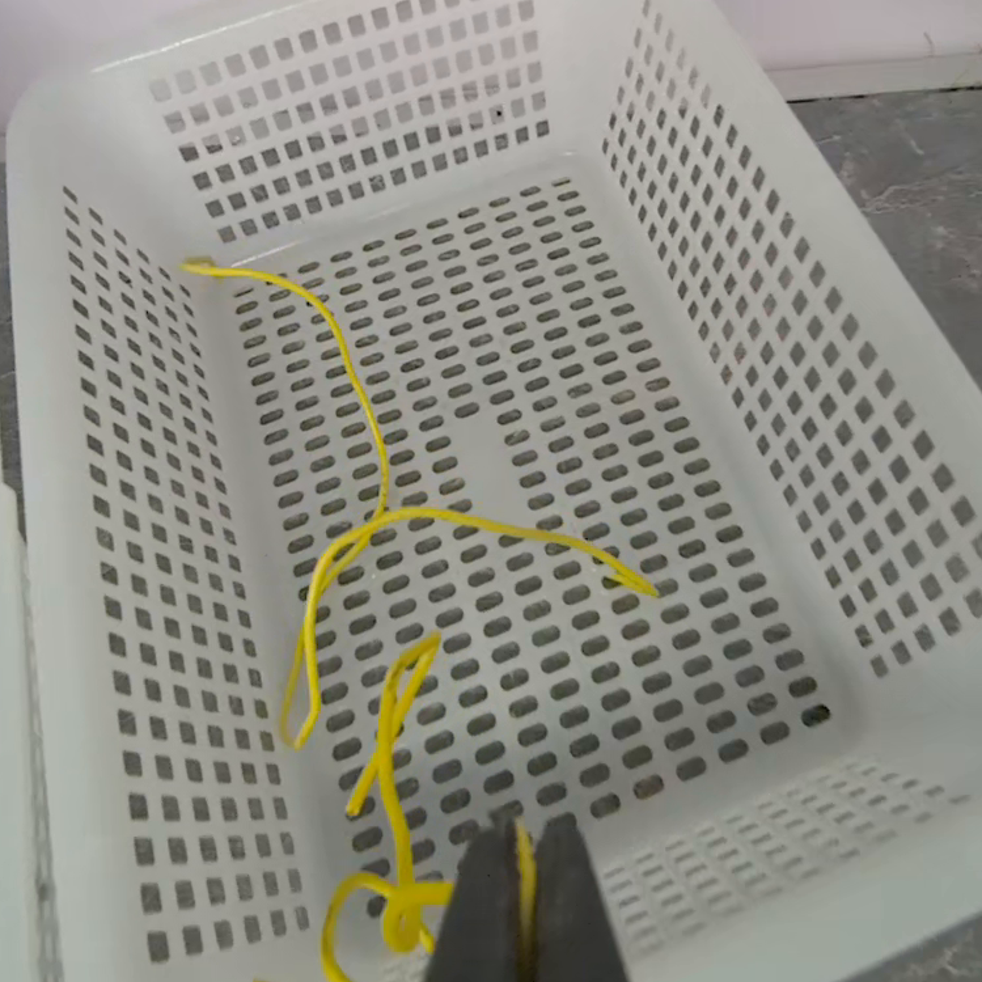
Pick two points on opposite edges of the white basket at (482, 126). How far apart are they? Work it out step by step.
Real span ≈ 26.2 cm
Opposite edges: (37, 676), (951, 351)
Span in the image = √((951 − 37)² + (676 − 351)²) = 970 px
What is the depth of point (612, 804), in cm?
30.1
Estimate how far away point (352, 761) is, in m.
0.307
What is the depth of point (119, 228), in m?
0.355
